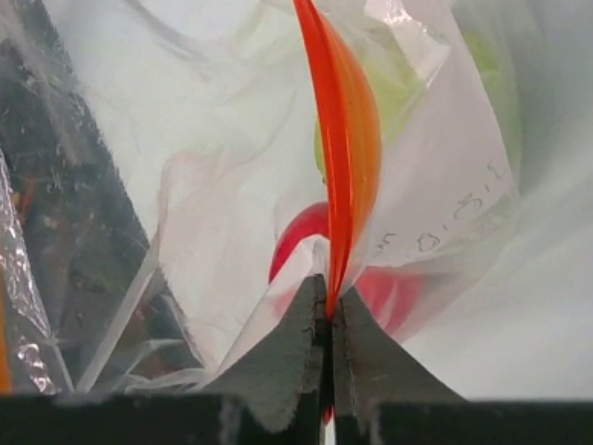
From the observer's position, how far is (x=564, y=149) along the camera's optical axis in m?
0.29

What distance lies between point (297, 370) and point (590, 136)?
0.25 m

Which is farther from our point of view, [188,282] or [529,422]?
[188,282]

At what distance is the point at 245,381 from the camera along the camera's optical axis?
0.09m

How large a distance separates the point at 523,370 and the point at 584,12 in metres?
0.18

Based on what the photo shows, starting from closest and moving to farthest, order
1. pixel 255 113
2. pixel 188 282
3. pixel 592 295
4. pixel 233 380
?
1. pixel 233 380
2. pixel 592 295
3. pixel 255 113
4. pixel 188 282

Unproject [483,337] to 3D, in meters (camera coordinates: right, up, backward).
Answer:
(0.103, -0.062, -0.323)

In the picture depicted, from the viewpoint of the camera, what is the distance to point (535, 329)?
1.002ft

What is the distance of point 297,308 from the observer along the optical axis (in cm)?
12.1

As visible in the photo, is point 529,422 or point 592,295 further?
point 592,295

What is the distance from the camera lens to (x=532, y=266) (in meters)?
0.30

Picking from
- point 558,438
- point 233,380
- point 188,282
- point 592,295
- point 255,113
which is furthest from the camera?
point 188,282

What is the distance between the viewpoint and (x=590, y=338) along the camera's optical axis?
28.9cm

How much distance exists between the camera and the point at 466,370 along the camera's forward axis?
0.33 metres

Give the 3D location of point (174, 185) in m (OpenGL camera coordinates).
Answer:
(-0.095, 0.030, -0.480)

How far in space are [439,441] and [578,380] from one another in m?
0.30

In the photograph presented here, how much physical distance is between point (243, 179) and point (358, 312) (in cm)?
33.0

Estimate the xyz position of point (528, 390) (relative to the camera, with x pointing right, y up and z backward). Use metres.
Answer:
(0.123, -0.088, -0.310)

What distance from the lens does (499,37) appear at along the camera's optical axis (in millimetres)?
308

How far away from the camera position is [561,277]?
11.64 inches

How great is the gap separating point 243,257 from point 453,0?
226 millimetres

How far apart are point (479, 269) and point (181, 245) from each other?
247mm

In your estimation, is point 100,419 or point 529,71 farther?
point 529,71
